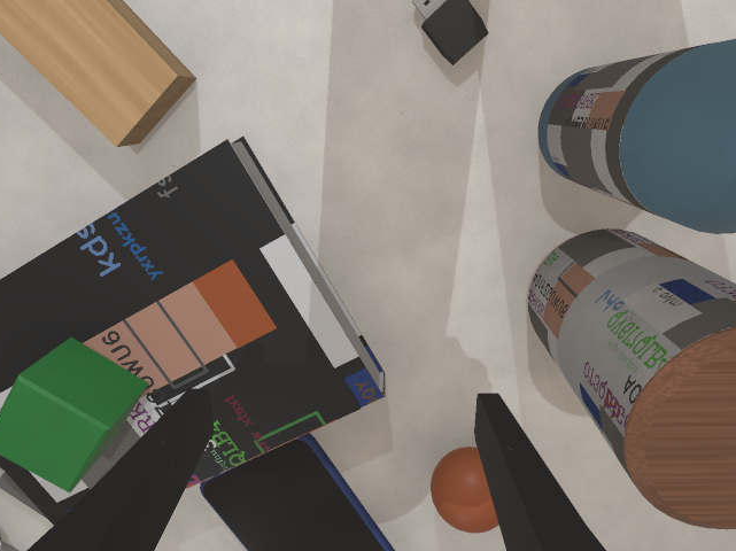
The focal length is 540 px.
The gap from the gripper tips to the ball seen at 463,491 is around 0.121 m.
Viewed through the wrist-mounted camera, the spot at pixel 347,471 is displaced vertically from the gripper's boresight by 0.100 m down.
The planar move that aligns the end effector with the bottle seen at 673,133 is 0.080 m right and 0.080 m up.
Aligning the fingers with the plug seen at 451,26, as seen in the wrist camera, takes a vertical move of 0.119 m up.
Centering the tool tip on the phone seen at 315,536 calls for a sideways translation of 0.024 m left.
